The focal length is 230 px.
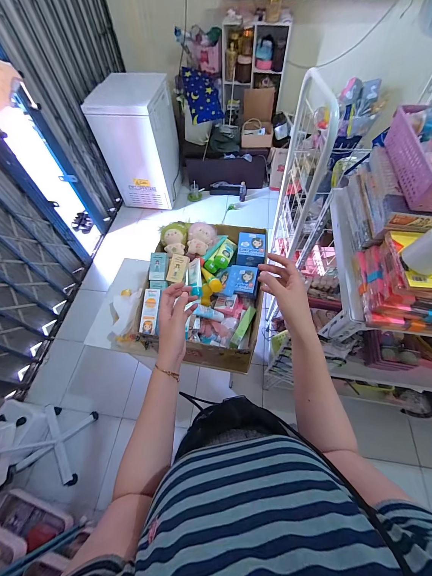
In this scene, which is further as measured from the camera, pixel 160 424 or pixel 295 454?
pixel 160 424

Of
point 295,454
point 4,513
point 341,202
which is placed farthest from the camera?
point 4,513

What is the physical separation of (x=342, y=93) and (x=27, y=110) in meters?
2.070

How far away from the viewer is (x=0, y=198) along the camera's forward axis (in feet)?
3.954

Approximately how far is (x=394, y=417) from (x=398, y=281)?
122.6 centimetres

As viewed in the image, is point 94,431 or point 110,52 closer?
point 94,431

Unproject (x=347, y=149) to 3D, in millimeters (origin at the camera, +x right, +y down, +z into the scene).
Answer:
(362, -380, 641)

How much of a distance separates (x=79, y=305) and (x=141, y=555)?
1760 millimetres

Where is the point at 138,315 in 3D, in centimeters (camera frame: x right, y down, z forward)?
(-20.8, 7.3, 62.4)

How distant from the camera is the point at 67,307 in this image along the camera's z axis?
65.38 inches

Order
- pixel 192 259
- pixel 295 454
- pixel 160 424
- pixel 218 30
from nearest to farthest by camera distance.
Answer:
pixel 295 454
pixel 160 424
pixel 192 259
pixel 218 30

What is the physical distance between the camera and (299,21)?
1737mm

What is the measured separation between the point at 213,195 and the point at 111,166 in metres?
0.898

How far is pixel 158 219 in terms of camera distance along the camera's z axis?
6.982 ft

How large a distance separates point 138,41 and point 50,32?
813 millimetres

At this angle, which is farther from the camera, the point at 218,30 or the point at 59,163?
the point at 218,30

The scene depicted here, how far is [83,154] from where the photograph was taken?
5.605ft

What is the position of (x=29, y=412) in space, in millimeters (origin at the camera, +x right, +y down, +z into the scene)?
(-916, 613, 1144)

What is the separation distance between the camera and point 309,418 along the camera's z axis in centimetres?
38.4

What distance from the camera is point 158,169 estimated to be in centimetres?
182.3

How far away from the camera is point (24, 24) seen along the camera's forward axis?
4.014 ft

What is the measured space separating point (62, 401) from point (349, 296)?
1.573m

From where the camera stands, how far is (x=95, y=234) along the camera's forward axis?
81.43 inches
